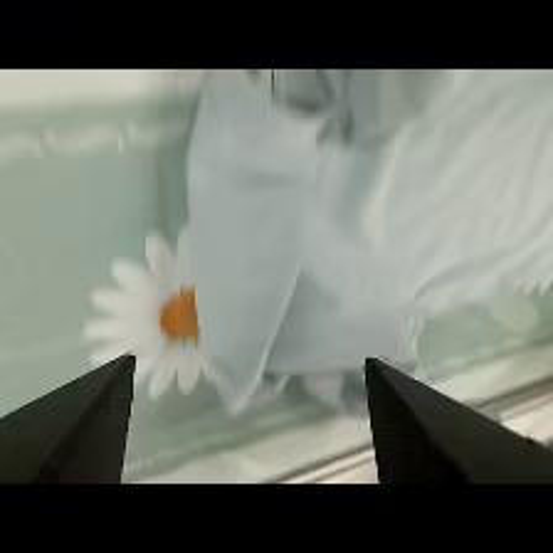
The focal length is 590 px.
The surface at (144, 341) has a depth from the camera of 32.8cm.
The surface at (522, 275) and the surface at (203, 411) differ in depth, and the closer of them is the surface at (203, 411).
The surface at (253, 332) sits 36.1cm from the camera.
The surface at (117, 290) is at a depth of 30.3cm.
